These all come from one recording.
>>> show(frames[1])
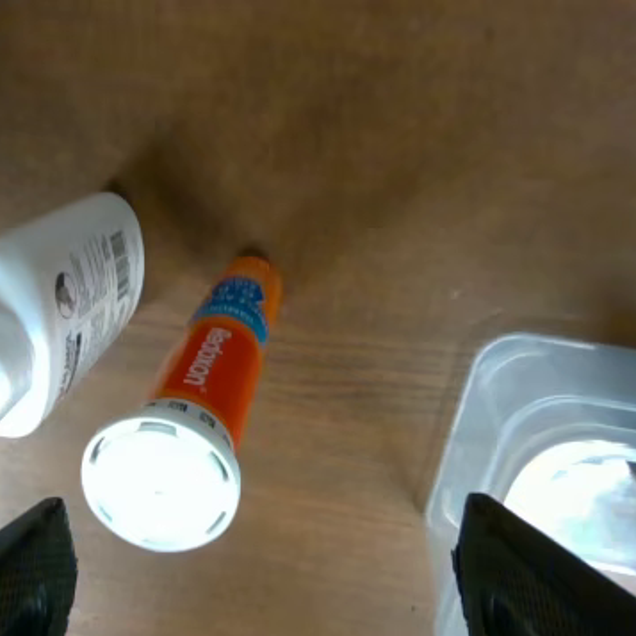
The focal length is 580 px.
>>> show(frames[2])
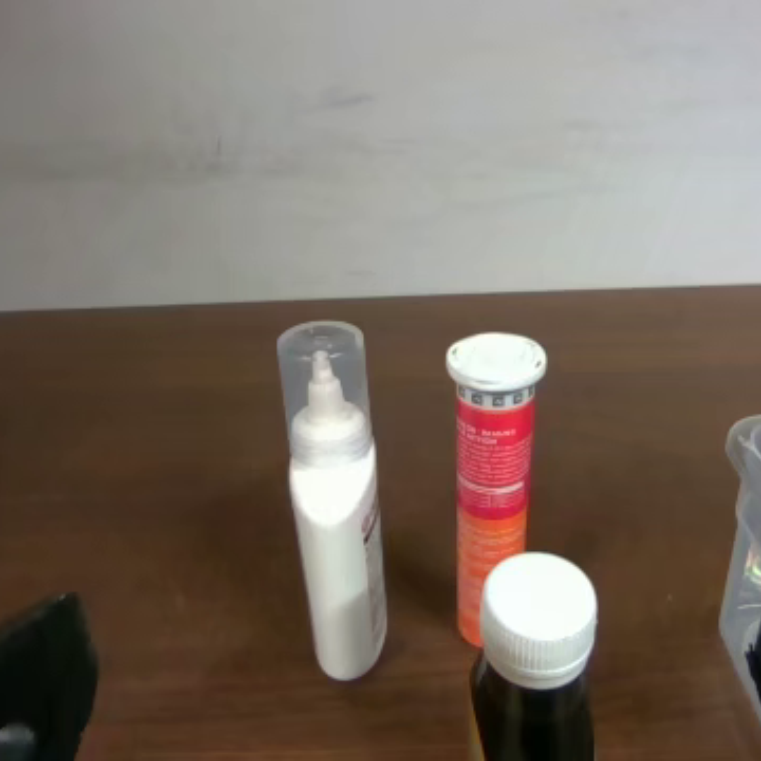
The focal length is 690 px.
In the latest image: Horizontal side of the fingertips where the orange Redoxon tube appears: right
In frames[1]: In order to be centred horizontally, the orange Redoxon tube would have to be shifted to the right.
